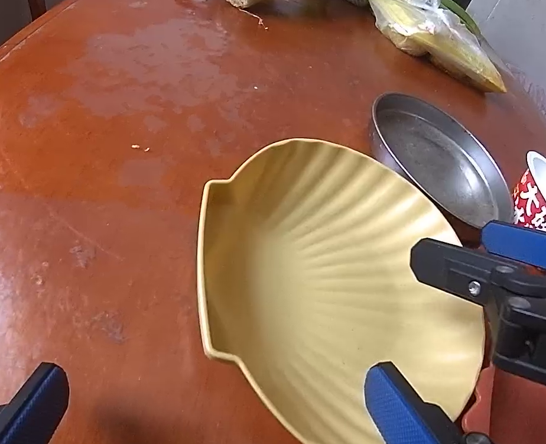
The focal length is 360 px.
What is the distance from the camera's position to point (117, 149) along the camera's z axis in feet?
0.594

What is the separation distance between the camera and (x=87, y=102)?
19.7 cm

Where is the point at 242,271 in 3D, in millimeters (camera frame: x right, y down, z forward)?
(-13, 21, 153)

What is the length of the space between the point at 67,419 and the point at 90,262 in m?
0.067

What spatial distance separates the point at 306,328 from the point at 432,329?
0.066m

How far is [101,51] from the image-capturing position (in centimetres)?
23.6

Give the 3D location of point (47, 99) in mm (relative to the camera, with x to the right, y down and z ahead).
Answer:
(-139, -83, 190)

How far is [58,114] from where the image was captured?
185 millimetres

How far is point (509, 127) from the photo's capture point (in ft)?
1.425

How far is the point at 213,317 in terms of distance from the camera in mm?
120

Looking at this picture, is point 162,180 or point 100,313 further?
point 162,180

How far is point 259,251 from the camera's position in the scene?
163mm

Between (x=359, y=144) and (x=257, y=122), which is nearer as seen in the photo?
(x=257, y=122)

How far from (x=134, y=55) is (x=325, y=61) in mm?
174

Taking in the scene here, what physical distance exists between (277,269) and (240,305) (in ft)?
0.089

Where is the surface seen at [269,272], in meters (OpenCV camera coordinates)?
(-0.002, 0.022, 0.160)

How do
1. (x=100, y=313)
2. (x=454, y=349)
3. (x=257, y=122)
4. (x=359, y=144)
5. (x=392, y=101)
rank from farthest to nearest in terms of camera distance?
(x=392, y=101), (x=359, y=144), (x=257, y=122), (x=454, y=349), (x=100, y=313)

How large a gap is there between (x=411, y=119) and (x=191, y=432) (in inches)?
11.40

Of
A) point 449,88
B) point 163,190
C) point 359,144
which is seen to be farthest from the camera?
point 449,88

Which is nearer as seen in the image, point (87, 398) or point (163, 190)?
point (87, 398)

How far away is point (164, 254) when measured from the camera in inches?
6.04

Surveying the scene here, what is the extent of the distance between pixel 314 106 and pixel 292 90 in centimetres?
2.2

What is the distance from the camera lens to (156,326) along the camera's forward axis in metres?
0.134
